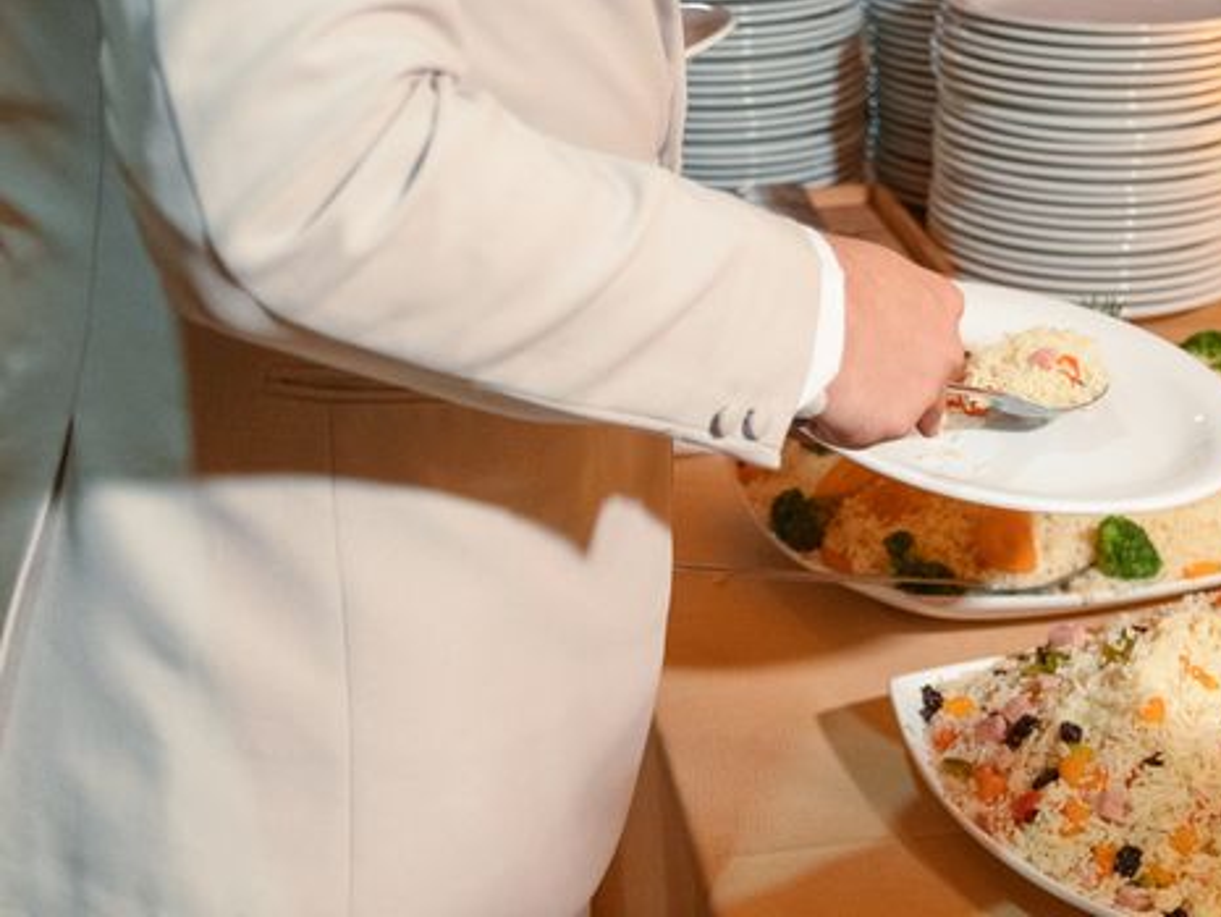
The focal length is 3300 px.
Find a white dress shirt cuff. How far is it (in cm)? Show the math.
Pixel: (824, 331)
Edges: (813, 417), (826, 239)
Span in pixels = √((826 − 813)² + (417 − 239)²) = 178 px
Actual span ≈ 8.8 cm
Depth = focal length × actual span / span in pixels = 3300 × 8.8 / 178 = 163.1 cm
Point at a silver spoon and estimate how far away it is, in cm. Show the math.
Pixel: (1017, 404)
Edges: (944, 391), (1096, 402)
Span in pixels = √((1096 − 944)² + (402 − 391)²) = 152 px
Actual span ≈ 8.9 cm
Depth = focal length × actual span / span in pixels = 3300 × 8.9 / 152 = 193.2 cm
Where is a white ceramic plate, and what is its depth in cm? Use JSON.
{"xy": [1096, 441], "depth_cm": 194.4}
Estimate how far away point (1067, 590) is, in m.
1.94
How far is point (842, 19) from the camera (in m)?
2.65
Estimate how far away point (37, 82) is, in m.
1.60
